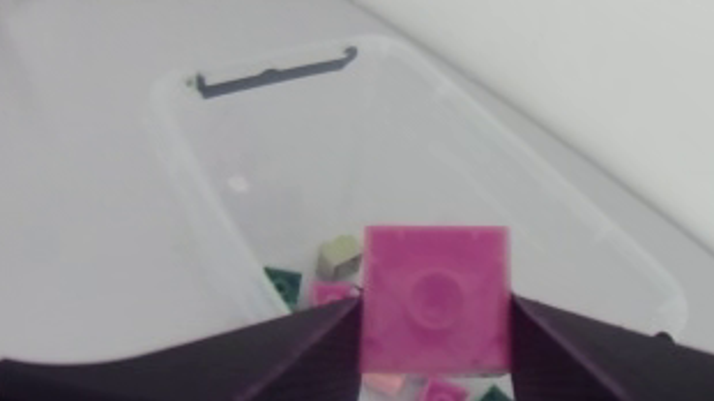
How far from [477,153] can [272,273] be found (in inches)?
6.95

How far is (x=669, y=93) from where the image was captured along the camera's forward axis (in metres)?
0.504

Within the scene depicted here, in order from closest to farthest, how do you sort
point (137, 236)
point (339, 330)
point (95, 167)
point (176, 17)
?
point (339, 330)
point (137, 236)
point (95, 167)
point (176, 17)

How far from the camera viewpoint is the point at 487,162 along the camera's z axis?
0.322 m

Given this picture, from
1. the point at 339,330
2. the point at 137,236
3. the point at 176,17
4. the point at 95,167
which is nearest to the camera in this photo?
the point at 339,330

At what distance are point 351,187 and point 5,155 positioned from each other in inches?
14.24

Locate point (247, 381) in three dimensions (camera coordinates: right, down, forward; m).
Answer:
(-0.012, 0.020, 0.054)

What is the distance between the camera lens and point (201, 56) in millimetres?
622

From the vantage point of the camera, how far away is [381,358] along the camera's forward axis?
100 mm

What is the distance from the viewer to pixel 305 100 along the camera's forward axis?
0.361 m

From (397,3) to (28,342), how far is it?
65.3 centimetres

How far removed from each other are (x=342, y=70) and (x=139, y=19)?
0.459 m

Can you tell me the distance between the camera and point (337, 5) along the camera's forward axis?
787mm

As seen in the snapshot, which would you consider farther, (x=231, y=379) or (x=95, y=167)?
(x=95, y=167)

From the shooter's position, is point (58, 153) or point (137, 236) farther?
point (58, 153)

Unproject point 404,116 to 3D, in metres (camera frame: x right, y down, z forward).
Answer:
(0.033, -0.060, 0.372)

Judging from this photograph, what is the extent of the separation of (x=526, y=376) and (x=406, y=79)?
0.301 metres

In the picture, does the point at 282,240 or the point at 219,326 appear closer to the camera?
the point at 219,326

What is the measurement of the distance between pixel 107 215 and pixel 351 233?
220 mm

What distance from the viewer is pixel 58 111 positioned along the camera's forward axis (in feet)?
1.668

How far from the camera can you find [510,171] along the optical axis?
310mm

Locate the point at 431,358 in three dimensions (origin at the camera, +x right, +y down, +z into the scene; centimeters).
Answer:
(1.4, 3.1, 9.8)

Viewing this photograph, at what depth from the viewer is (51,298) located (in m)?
0.362
